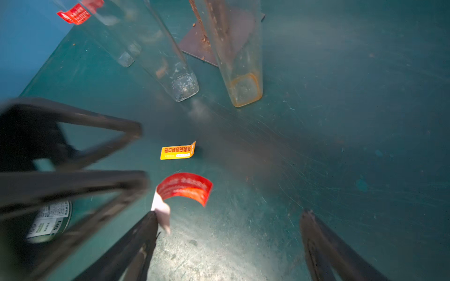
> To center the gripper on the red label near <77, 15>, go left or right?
left
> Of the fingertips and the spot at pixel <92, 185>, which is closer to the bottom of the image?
the fingertips
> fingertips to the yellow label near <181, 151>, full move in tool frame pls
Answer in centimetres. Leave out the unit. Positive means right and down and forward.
-7.5, 5.9, 16.5
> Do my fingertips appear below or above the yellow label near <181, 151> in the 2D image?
below
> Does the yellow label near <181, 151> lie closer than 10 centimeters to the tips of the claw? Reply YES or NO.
NO
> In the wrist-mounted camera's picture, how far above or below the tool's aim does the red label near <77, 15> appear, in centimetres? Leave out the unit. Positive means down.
-13.6
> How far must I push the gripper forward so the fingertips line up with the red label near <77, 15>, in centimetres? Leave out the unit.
26.1
